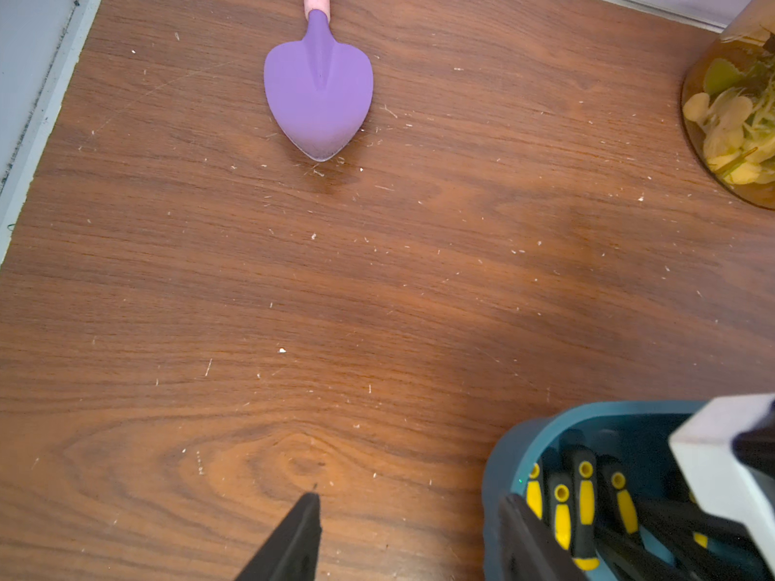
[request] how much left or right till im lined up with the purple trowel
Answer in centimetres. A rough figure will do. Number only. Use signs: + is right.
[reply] -6
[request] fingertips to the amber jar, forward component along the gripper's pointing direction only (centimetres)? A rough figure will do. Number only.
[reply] 19
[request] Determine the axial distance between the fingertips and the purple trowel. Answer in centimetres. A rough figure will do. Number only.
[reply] 21
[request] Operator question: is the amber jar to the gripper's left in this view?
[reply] no
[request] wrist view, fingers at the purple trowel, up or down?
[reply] up
